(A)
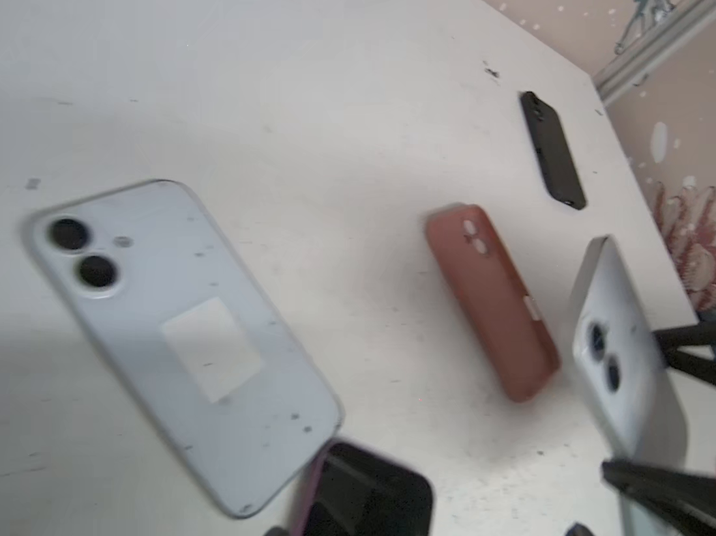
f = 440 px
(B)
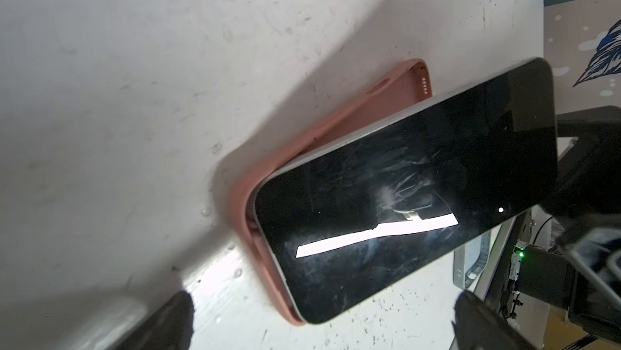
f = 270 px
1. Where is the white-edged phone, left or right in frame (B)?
right
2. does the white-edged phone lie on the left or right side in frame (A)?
left
